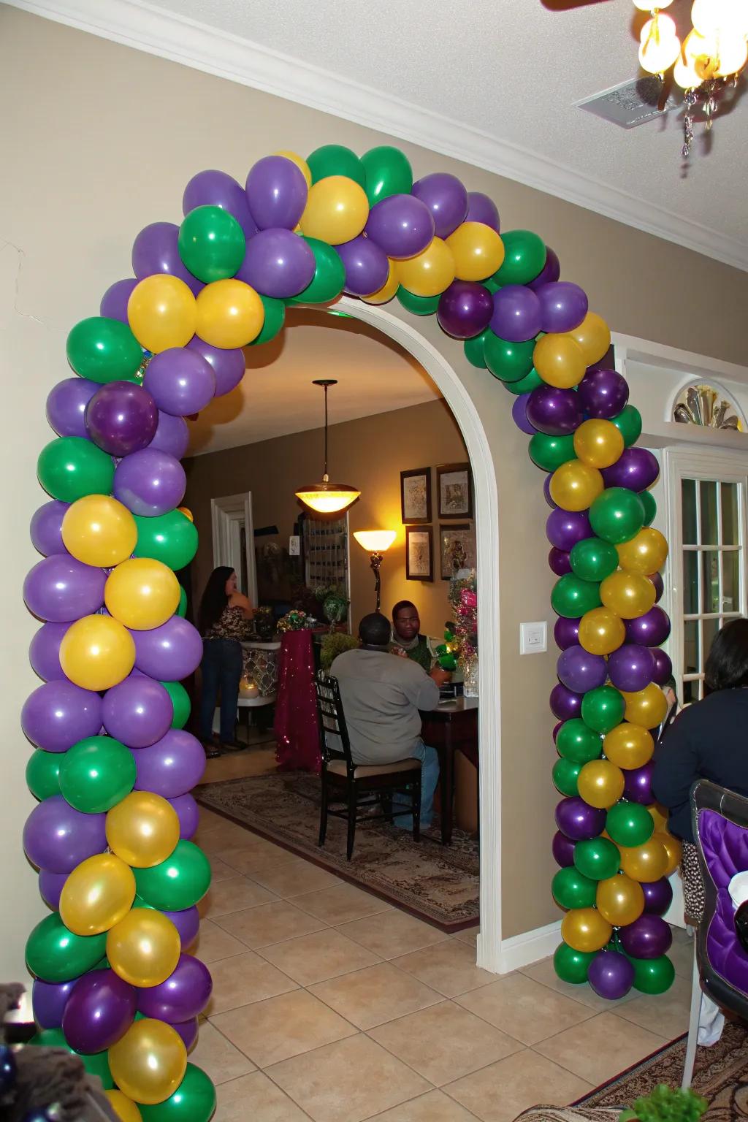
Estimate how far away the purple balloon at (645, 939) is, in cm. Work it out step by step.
Edge pixels: (618, 936), (672, 936)
True size ≈ 18.9 cm
Size in pixels = 672 - 618 = 54 px
Focal length ≈ 870 px
Depth = focal length · true size / size in pixels = 870 · 18.9 / 54 = 304.5 cm
